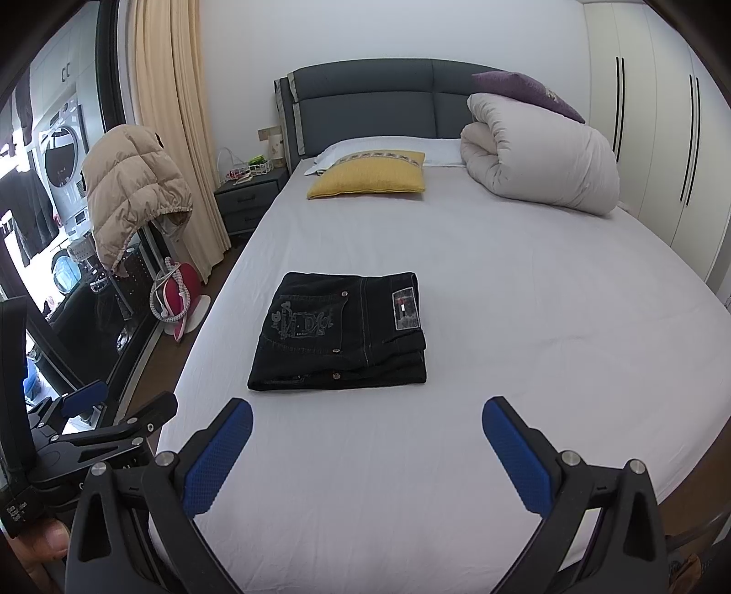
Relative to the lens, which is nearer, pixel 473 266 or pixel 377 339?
pixel 377 339

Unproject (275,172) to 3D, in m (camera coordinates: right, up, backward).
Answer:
(-0.626, 0.967, -1.656)

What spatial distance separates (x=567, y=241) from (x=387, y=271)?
1.961 ft

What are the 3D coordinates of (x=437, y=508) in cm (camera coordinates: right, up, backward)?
(7.6, -21.3, -24.8)

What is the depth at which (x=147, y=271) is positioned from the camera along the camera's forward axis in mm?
1234

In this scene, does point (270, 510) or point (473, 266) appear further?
point (473, 266)

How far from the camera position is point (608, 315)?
0.440 m

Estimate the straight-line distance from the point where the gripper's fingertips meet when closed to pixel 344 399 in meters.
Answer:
0.247

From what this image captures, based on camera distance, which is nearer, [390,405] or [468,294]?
[390,405]

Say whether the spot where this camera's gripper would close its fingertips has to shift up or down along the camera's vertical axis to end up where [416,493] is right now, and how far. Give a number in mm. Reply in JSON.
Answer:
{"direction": "down", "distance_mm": 163}

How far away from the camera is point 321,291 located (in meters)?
0.487

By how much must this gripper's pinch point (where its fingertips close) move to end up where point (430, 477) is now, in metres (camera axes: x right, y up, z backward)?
(0.071, -0.150, -0.147)

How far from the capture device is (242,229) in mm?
1745

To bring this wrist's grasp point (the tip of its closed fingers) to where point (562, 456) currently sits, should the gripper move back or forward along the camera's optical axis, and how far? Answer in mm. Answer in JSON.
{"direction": "back", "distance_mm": 65}

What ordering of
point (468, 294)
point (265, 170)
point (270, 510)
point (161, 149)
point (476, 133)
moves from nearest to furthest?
point (270, 510), point (468, 294), point (161, 149), point (476, 133), point (265, 170)

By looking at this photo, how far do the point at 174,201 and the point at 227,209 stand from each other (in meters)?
0.679

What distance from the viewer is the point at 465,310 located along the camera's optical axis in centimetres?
47.7

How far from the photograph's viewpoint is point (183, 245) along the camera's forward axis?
1275 millimetres

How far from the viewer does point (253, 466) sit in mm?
290

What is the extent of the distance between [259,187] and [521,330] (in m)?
1.711

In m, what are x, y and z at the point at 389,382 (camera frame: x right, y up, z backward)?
(0.029, -0.092, -0.373)

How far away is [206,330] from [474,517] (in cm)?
52.5

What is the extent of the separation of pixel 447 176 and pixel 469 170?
15.5cm

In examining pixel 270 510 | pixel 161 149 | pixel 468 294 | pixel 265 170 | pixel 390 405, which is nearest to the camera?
pixel 270 510

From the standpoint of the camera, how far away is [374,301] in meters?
0.464

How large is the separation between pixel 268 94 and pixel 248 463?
215.1cm

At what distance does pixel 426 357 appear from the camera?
1.334 feet
